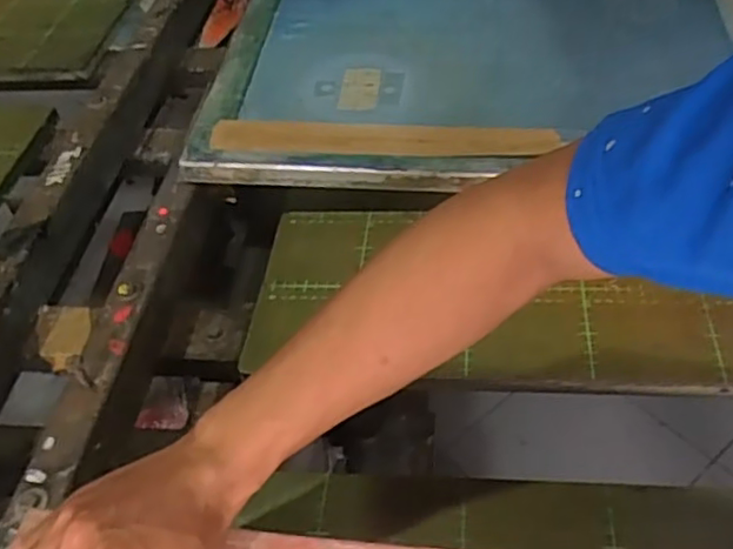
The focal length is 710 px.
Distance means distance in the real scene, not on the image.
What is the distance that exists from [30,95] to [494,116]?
2.277 ft

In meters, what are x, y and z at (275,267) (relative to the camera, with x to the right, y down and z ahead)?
(-0.089, -0.007, 0.703)

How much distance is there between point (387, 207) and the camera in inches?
28.17

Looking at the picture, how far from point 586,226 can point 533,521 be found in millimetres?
229

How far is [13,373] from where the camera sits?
2.224 ft

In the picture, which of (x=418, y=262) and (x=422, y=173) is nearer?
(x=418, y=262)

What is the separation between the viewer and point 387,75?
78.5 cm

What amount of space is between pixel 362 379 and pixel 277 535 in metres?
0.11

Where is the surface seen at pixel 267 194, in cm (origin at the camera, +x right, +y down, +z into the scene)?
(-9.9, -8.1, 72.3)

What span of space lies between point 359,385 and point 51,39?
2.602 ft

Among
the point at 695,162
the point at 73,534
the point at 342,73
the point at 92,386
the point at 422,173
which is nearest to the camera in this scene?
the point at 695,162

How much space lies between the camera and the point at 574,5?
0.85m

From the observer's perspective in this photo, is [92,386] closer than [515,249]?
No

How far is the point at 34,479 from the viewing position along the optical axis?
51.4 cm

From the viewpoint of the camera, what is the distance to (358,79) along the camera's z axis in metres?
0.79

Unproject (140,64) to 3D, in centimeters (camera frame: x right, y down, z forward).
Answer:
(-28.1, -26.3, 90.0)

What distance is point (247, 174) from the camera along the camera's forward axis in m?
0.71

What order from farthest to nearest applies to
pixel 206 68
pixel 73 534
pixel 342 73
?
pixel 206 68 > pixel 342 73 > pixel 73 534

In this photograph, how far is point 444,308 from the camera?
425 mm

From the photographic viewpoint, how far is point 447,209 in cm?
41.6

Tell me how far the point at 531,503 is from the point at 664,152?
27.4 centimetres

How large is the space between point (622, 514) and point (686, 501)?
1.75 inches
